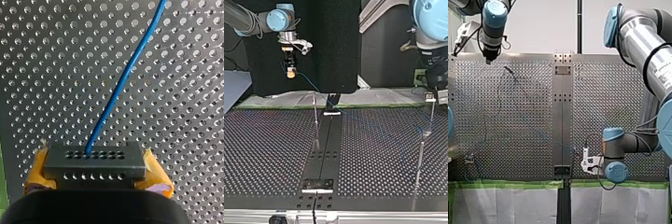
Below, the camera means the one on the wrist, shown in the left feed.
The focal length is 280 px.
Checking: how far is pixel (214, 139) from my camera right now? A rough figure will do.
about 0.43 meters
Could you estimate how far pixel (185, 50) is from the camera? A rough figure will do.
about 0.38 meters
I'd like the distance from the camera to pixel (111, 87). A rough figure will do.
about 0.41 meters
Less than 0.2 meters between the lens and pixel (131, 130)?
no
